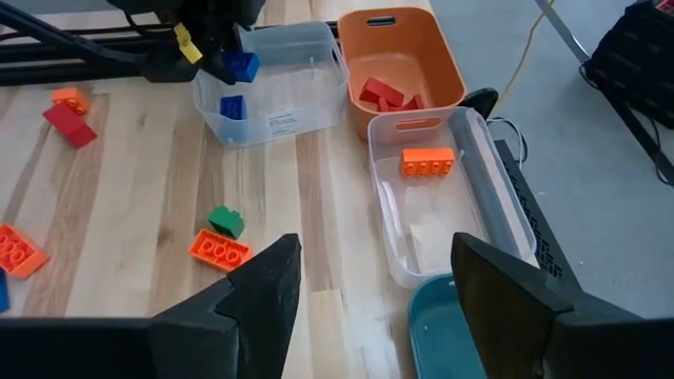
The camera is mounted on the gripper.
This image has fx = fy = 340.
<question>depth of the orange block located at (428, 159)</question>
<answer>The camera is 0.4 meters from the orange block located at (428, 159).</answer>
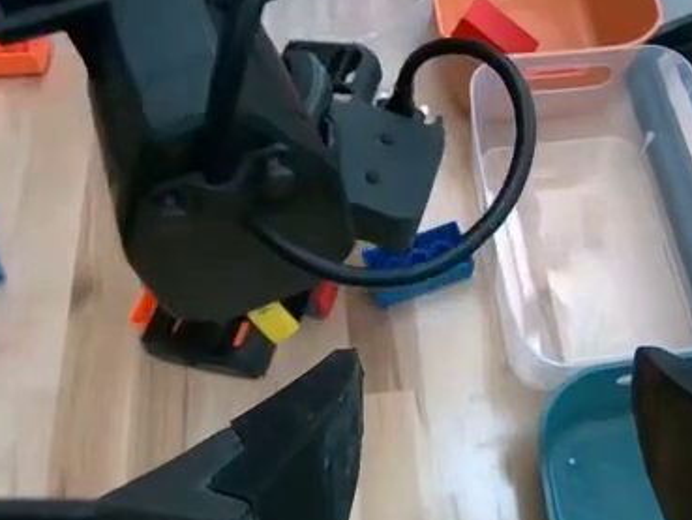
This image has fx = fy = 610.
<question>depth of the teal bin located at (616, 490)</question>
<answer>The camera is 0.3 meters from the teal bin located at (616, 490).</answer>
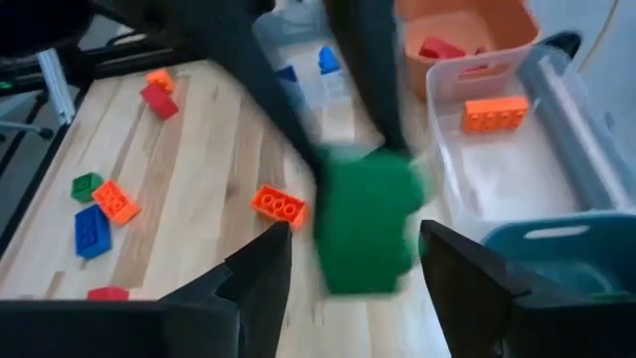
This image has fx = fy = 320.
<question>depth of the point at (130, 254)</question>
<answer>The camera is 0.4 meters from the point at (130, 254).</answer>
